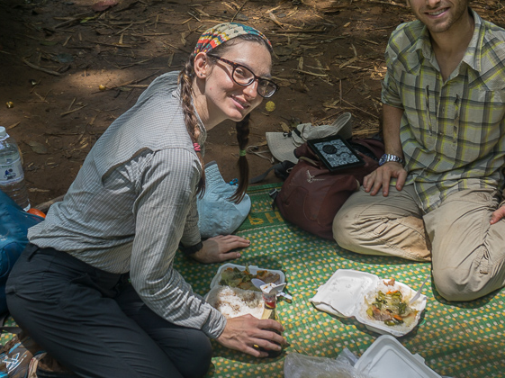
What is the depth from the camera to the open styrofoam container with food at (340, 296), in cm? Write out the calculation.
Opposite edges: (310, 301), (379, 278)
Actual span across the view ≈ 40.2 cm
Apparent span = √((379 − 310)² + (301 − 278)²) = 73 px
Focal length ≈ 600 px
Depth = focal length × actual span / apparent span = 600 × 40.2 / 73 = 330.4 cm
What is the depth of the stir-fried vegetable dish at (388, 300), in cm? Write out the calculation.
Opposite edges: (379, 289), (402, 324)
Actual span across the view ≈ 22.4 cm
Apparent span = √((402 − 379)² + (324 − 289)²) = 42 px
Depth = focal length × actual span / apparent span = 600 × 22.4 / 42 = 320.0 cm
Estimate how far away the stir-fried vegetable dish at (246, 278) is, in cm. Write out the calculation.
Opposite edges: (221, 277), (282, 281)
Actual span across the view ≈ 33.2 cm
Apparent span = √((282 − 221)² + (281 − 277)²) = 61 px
Depth = focal length × actual span / apparent span = 600 × 33.2 / 61 = 326.6 cm
